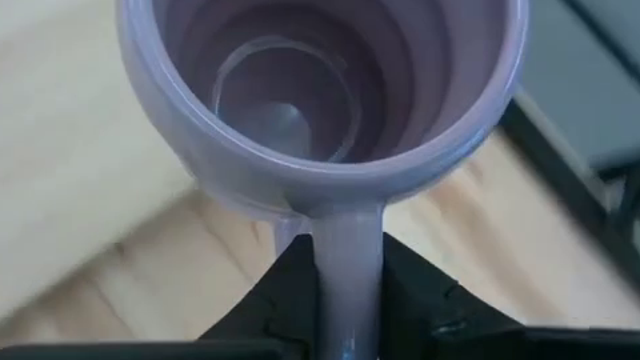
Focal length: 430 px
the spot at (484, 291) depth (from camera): 33.9 cm
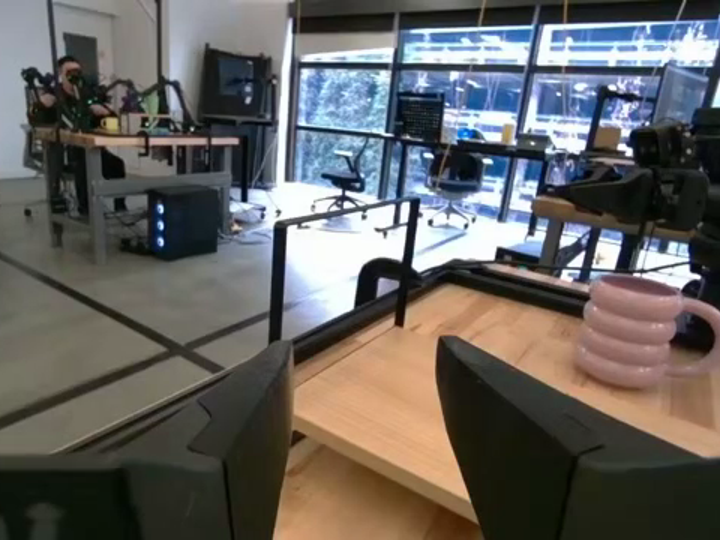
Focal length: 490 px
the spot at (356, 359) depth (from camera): 43.6 cm
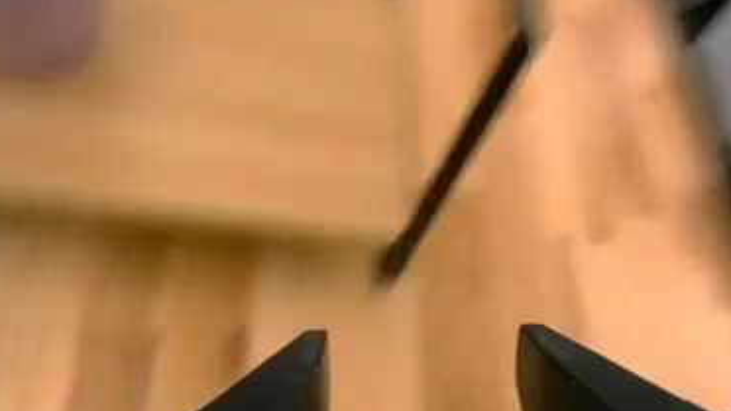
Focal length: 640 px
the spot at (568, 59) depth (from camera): 51.3 cm
